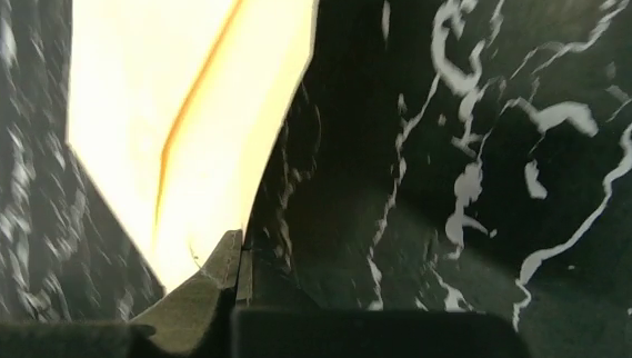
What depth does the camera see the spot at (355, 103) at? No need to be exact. 18 centimetres
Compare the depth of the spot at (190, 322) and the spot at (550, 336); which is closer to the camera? the spot at (190, 322)
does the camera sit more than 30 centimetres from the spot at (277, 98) no
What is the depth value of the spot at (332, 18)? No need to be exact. 17 centimetres
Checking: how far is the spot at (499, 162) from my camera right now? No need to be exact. 16 centimetres
